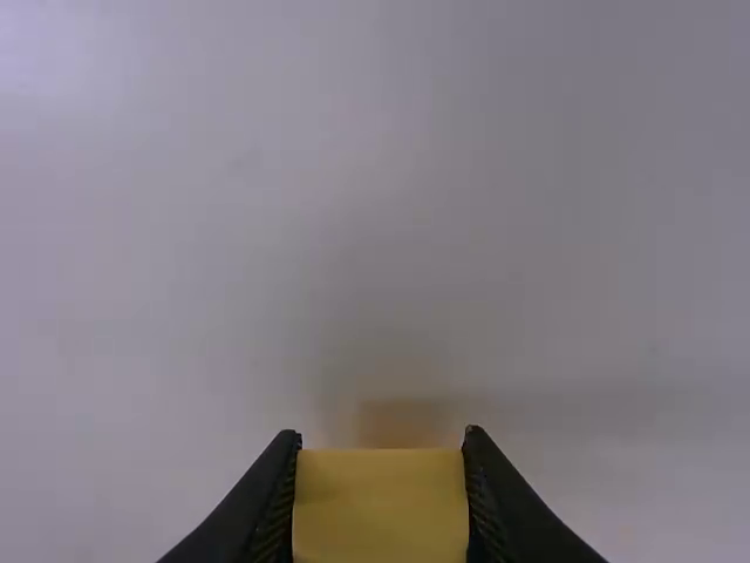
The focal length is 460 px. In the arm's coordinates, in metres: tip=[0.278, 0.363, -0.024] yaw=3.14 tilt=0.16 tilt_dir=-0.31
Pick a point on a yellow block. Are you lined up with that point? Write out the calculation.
Yellow block: pixel (380, 503)
Where the gripper would land: (379, 455)
Gap right in the image: about 0.001 m
Gap up in the image: about -0.001 m
Image right, in the arm's axes = (cos(yaw), sin(yaw)) = (cos(3.14), sin(3.14)) = (-1.000, 0.002)
Image up, in the arm's axes = (-sin(yaw), cos(yaw)) = (-0.002, -1.000)
Move = gap right * image right + gap up * image up = 0.001 * (-1.000, 0.002) + (-0.001) * (-0.002, -1.000) = (-0.001, 0.001) m
Target = tip + move = (0.278, 0.363) + (-0.001, 0.001) = (0.277, 0.364) m
Distance to move = sqrt((-0.001)^2 + 0.001^2) = 0.001 m
Lined up (within 0.02 m)? 0.001 < 0.02, so yes
